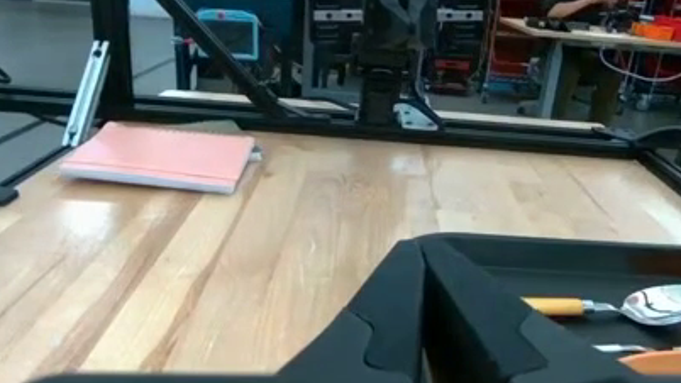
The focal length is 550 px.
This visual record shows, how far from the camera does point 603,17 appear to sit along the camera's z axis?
3202 mm

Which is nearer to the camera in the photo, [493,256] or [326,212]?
[493,256]

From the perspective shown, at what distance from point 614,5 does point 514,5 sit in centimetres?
64.2

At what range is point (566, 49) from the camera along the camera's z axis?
3.051m

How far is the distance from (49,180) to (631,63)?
3544mm

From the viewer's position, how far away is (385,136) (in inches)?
29.10

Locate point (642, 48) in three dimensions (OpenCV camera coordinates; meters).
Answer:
(1.713, -0.810, 2.991)

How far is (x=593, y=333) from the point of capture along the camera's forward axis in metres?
0.379

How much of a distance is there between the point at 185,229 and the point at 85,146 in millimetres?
208

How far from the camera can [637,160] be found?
739 millimetres

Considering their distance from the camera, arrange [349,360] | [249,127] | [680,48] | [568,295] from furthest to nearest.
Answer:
[680,48]
[249,127]
[568,295]
[349,360]

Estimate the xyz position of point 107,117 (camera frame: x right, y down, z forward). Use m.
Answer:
(-0.304, -0.097, 0.730)

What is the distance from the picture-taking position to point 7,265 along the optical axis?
42.2 cm

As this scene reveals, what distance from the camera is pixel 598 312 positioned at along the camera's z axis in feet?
1.279

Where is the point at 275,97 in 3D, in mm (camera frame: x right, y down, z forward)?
(-87, -128, 747)

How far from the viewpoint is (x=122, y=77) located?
0.734 metres

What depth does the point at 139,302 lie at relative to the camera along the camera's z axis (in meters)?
0.388

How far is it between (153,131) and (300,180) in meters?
0.201

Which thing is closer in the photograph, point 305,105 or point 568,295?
point 568,295

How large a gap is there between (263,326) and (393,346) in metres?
0.319

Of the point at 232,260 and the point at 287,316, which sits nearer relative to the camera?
the point at 287,316

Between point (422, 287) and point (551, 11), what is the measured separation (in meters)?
3.509

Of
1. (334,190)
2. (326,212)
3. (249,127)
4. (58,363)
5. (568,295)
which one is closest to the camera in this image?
(58,363)
